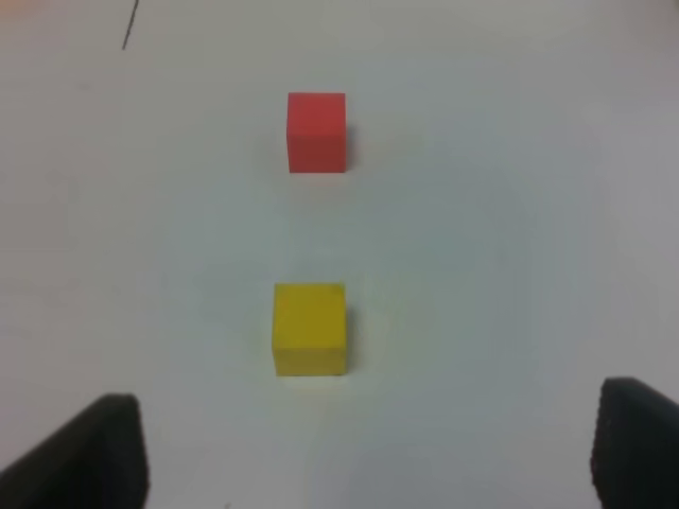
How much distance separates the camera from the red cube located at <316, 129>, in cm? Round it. It's about 43 cm away.
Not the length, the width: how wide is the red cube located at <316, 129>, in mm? About 39 mm.
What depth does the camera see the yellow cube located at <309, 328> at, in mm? Looks like 350 mm.
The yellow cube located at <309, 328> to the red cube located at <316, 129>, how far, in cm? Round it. roughly 15 cm
